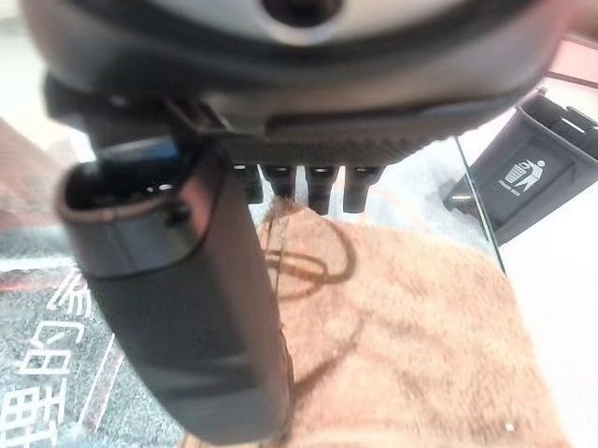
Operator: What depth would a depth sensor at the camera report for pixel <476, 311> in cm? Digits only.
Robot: 18.8
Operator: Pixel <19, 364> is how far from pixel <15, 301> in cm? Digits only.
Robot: 3.6
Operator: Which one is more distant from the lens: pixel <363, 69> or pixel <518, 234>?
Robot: pixel <518, 234>
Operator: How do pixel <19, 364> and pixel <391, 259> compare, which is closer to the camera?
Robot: pixel <19, 364>
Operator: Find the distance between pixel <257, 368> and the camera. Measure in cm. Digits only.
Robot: 7.0
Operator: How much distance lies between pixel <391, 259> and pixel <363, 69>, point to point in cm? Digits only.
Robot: 16.7
